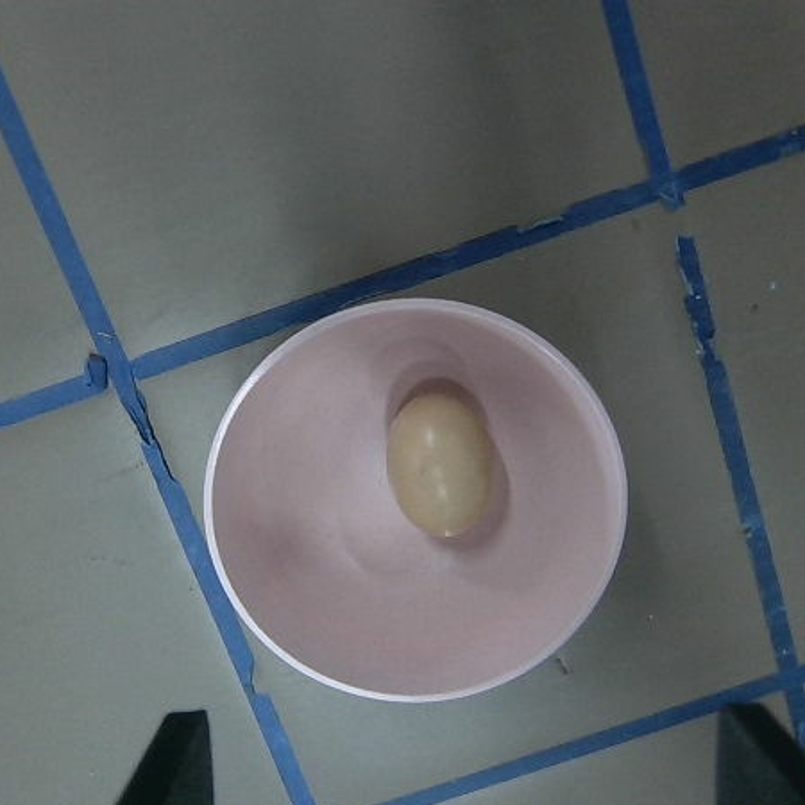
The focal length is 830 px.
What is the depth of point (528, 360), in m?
0.297
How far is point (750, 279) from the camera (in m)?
0.347
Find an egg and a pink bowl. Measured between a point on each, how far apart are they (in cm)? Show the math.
Egg: pixel (442, 451), depth ≈ 32.1 cm
Pink bowl: pixel (390, 612), depth ≈ 34.2 cm
Difference in the image plane ≈ 7.0 cm
Depth difference = 34.2 − 32.1 = 2.1 cm
Distance = √(difference in the image plane² + depth difference²) = √(7.0² + 2.1²) = 7.3 cm
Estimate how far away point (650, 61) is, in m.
0.325
